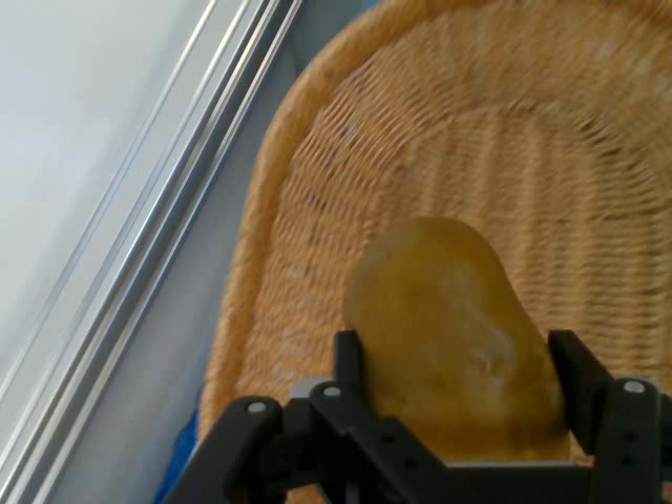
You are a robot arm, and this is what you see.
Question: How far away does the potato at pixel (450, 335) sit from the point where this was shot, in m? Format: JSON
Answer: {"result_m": 0.159}

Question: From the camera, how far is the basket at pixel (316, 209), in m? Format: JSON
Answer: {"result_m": 0.390}

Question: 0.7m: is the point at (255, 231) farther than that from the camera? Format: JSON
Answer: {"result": false}

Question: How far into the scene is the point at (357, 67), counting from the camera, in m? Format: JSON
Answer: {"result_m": 0.380}

